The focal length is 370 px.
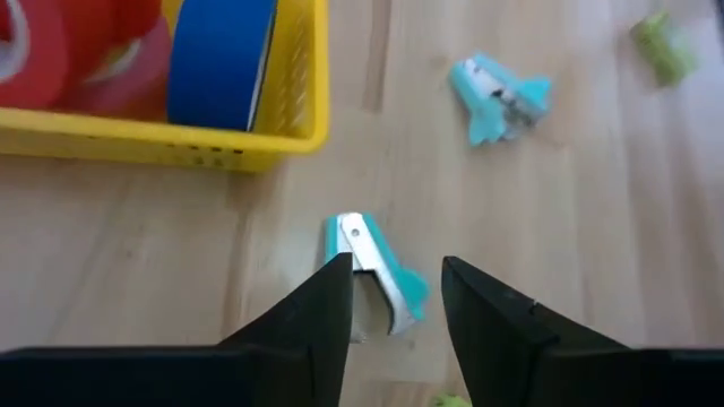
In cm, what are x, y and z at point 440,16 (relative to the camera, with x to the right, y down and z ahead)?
(4.6, -11.7, 22.3)

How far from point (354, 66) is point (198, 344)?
15.1cm

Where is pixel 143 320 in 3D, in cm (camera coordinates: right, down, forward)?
(-8.3, 4.2, 13.6)

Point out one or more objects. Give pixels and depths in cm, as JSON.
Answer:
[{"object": "yellow tray", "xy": [284, 140], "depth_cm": 10.9}, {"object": "blue tape", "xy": [221, 57], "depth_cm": 11.0}]

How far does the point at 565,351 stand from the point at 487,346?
22mm

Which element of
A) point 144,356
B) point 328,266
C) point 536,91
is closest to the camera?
point 144,356

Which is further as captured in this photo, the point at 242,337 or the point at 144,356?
the point at 242,337

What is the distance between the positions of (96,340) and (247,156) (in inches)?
3.42

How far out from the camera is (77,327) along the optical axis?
0.129 metres

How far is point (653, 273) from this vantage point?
23.0 cm

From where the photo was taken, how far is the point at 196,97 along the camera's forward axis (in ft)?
0.369

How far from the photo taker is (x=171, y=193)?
0.150 metres

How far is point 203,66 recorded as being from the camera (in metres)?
0.110

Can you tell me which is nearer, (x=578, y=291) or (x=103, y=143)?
(x=103, y=143)

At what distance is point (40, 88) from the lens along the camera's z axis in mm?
97

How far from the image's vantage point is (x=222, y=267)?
0.491 ft

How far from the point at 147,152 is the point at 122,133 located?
0.025m

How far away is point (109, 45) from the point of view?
0.121 m
